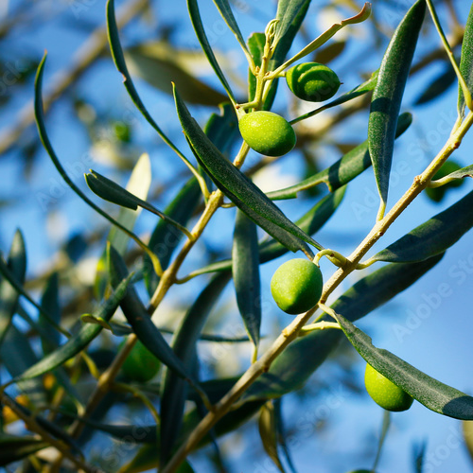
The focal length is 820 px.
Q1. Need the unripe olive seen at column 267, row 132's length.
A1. about 1.5 cm

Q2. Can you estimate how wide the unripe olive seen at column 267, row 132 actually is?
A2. about 1.1 cm

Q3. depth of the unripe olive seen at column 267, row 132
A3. about 21.1 cm

